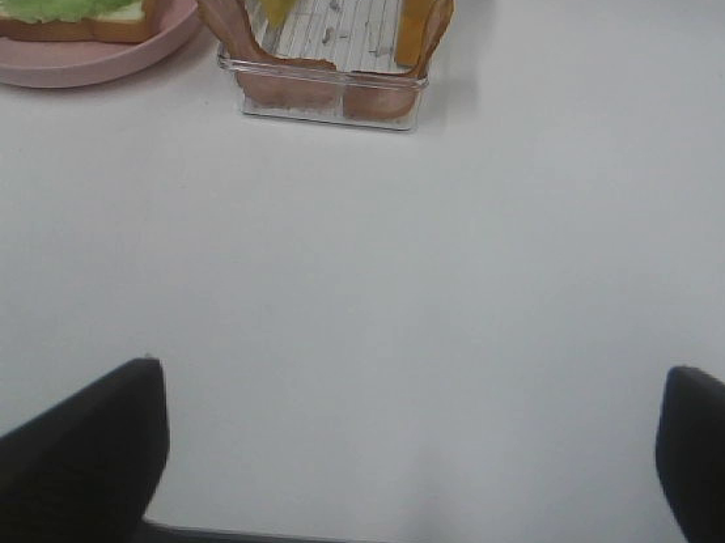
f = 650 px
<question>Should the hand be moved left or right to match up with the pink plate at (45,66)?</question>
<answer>Left.</answer>
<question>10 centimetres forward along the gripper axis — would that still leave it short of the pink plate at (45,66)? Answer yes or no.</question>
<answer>Yes.</answer>
